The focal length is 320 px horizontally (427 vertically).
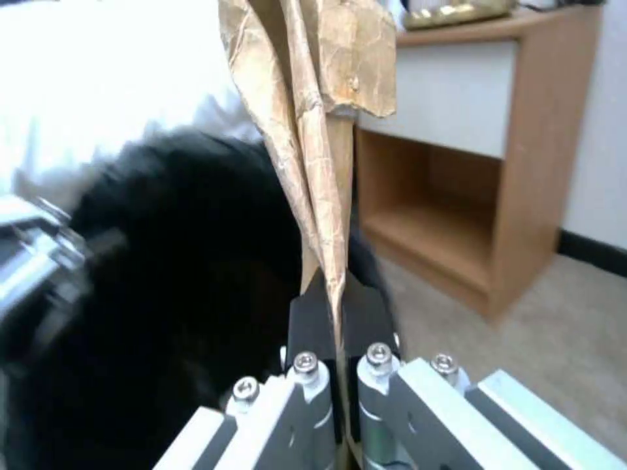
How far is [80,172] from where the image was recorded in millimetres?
518

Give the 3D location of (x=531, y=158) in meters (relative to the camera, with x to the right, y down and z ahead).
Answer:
(0.411, -0.100, 0.599)

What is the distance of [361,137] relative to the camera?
84.1 cm

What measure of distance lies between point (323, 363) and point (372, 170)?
32.46 inches

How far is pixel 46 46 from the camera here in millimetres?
494

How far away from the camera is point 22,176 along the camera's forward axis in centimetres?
47.6

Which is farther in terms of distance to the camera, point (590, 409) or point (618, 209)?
point (618, 209)

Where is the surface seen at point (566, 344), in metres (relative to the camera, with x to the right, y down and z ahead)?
(0.500, 0.170, 0.625)

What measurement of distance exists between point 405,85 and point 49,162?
64.7 centimetres

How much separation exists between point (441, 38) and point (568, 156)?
1.234 ft

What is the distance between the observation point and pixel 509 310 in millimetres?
700

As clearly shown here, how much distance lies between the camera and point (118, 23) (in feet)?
1.811

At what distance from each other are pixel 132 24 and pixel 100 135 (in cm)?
16.1

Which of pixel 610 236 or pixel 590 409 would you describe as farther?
pixel 610 236

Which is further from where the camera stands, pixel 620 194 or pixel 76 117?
pixel 620 194

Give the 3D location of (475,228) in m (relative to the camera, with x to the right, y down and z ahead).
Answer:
(0.426, -0.004, 0.839)

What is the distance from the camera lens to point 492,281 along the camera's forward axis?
0.651 meters

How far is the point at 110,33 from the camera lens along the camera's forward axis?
1.776ft

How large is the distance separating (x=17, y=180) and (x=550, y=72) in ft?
2.895

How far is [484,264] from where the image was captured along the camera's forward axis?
0.728 m

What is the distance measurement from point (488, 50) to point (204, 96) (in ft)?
1.666
